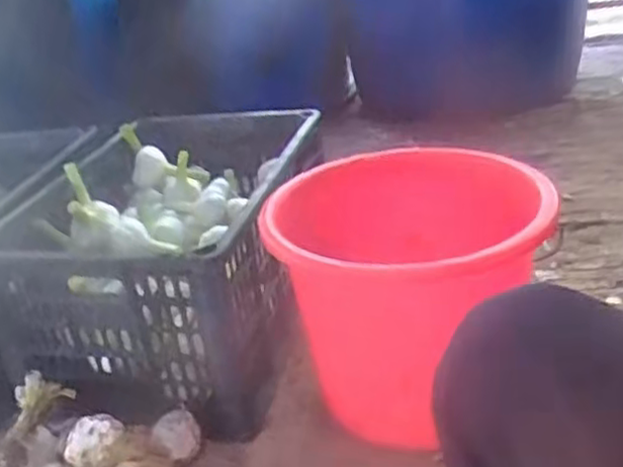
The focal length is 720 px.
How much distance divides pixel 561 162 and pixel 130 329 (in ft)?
3.148

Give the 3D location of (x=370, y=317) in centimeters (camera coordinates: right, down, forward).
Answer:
(5.4, 7.7, 65.1)

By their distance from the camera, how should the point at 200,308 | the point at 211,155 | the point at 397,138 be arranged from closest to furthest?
1. the point at 200,308
2. the point at 211,155
3. the point at 397,138

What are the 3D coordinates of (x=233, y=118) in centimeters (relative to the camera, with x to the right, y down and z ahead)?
(-11.3, -16.6, 103.8)

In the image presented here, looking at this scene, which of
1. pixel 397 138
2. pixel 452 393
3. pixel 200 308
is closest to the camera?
pixel 452 393

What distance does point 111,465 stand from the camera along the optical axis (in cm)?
67.1

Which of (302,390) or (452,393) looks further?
(302,390)

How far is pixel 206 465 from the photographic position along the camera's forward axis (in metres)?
0.745

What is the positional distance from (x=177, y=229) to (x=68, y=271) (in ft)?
0.625

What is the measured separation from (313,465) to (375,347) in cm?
15.4

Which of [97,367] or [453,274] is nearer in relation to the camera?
[453,274]

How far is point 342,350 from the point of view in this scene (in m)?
0.698

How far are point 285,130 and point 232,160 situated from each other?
0.434 feet

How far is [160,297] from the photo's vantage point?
0.708m

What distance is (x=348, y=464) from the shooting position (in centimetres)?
73.7

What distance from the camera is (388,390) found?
0.729m

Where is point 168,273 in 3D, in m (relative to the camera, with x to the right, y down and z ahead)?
(-0.137, 0.038, 0.686)

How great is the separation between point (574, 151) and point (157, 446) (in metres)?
1.030

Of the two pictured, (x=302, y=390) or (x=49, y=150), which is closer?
(x=302, y=390)

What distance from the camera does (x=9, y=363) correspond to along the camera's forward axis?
0.825 meters

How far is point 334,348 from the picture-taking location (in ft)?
2.290

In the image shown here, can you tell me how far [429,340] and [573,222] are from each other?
60.4 centimetres

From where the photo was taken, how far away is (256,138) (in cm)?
105.9
